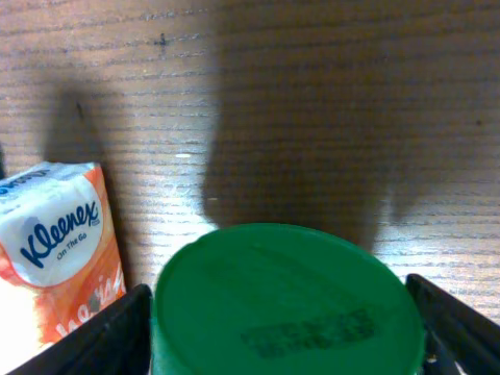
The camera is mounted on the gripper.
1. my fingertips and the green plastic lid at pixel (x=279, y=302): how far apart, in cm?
~2.3 centimeters
